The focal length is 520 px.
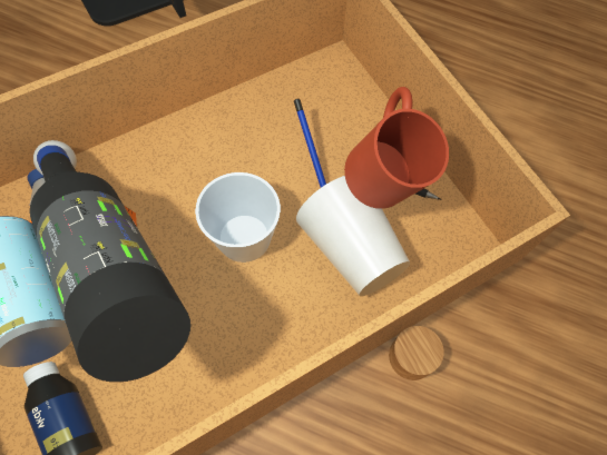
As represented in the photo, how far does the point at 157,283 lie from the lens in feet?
1.183

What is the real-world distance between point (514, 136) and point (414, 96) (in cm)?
15.5

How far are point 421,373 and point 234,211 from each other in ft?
0.909

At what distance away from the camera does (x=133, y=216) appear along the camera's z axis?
54.3 centimetres

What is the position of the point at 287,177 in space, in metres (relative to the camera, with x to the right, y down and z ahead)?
(-0.018, -0.061, 0.649)

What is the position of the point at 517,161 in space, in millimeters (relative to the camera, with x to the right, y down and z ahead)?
(219, -67, 526)

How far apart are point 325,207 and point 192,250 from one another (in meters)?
0.173

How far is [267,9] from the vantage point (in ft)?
2.058

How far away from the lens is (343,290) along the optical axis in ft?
1.924

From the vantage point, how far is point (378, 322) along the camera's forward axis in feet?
1.484

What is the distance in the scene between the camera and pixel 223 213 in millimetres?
600

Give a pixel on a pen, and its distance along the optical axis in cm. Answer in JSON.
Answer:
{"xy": [317, 171], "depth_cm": 62.2}

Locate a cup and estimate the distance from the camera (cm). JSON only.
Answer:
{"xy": [353, 237], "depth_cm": 52.6}

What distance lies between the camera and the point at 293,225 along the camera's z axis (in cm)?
62.1

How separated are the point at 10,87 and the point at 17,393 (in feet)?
1.309

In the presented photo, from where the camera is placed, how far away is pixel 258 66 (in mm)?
699

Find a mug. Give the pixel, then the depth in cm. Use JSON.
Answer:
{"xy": [400, 152], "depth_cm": 55.6}

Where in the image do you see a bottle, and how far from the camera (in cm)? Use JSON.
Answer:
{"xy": [59, 418], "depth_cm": 48.0}
